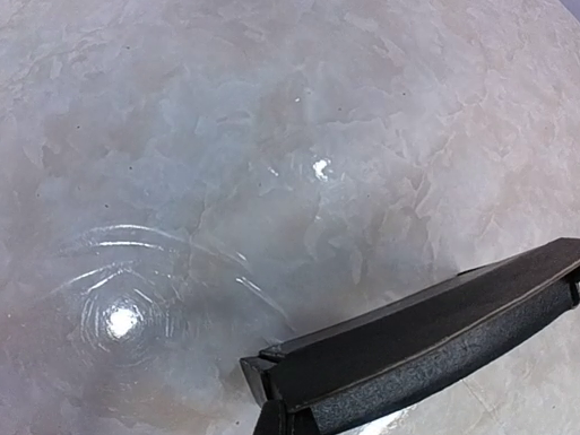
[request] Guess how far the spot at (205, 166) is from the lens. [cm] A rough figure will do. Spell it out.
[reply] twenty centimetres
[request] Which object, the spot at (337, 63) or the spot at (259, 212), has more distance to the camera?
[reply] the spot at (337, 63)
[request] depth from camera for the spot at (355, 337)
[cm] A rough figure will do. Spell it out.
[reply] twelve centimetres
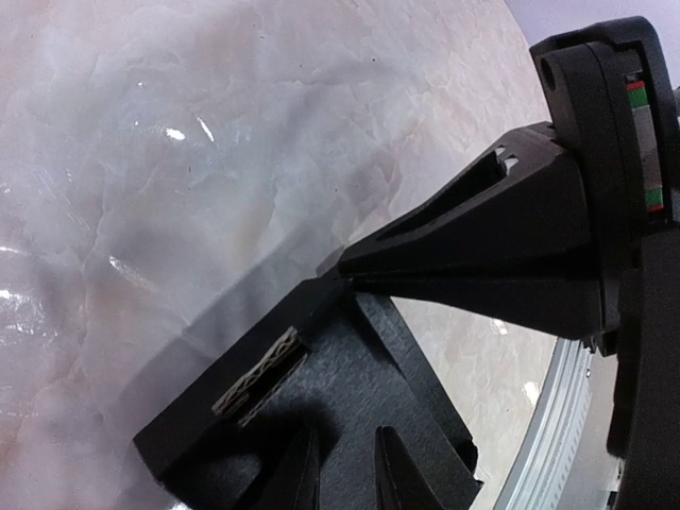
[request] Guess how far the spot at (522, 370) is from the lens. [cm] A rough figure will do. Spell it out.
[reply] twenty-four centimetres
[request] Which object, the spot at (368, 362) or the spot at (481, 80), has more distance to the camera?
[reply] the spot at (481, 80)
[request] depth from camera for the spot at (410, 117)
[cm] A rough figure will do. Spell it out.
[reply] nineteen centimetres
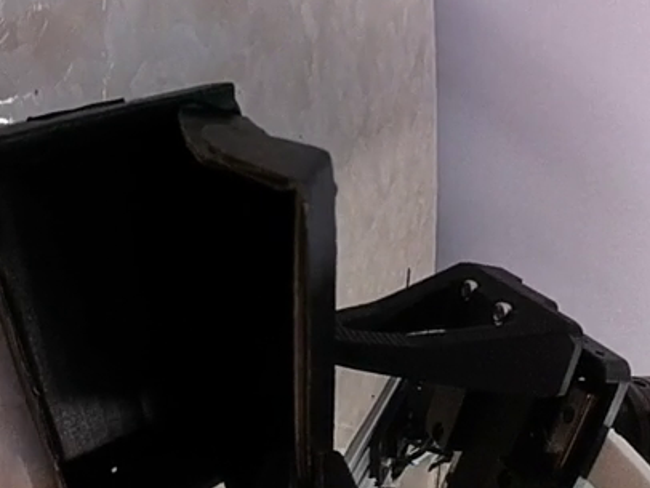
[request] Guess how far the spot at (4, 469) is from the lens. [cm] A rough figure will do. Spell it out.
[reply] fifteen centimetres
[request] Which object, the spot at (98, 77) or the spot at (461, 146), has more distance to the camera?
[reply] the spot at (461, 146)
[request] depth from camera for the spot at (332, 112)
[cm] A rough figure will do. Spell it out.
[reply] thirty-four centimetres
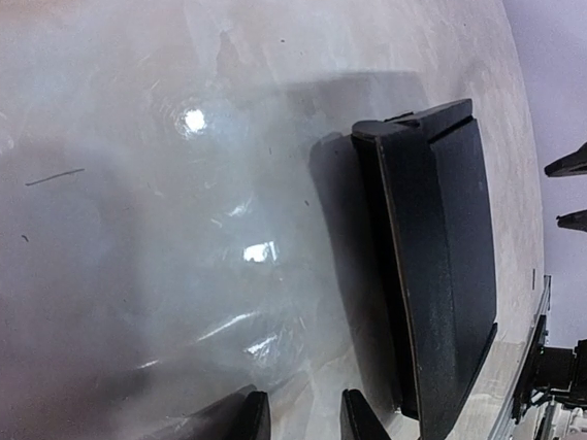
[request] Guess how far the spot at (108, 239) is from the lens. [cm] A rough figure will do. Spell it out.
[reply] seven centimetres
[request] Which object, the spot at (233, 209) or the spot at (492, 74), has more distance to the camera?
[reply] the spot at (492, 74)
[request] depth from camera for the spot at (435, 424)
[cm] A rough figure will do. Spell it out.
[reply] twelve centimetres
